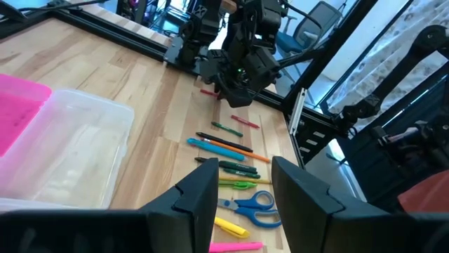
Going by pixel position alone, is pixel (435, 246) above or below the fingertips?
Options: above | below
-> below
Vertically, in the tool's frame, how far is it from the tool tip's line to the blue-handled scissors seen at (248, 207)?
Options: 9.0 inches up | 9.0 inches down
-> 9.0 inches down
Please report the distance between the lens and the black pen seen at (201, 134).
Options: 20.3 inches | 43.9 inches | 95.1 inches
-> 20.3 inches
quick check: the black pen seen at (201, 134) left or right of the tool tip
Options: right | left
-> left
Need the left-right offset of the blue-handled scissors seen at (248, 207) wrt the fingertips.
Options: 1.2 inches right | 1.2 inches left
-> 1.2 inches right
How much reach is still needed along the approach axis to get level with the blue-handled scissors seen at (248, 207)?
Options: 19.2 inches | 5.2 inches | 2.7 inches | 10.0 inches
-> 10.0 inches
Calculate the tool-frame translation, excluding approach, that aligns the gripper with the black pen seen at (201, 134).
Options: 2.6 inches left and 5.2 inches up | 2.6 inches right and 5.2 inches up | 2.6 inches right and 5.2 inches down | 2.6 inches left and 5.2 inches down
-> 2.6 inches left and 5.2 inches down
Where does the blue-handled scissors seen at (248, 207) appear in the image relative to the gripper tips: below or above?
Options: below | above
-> below
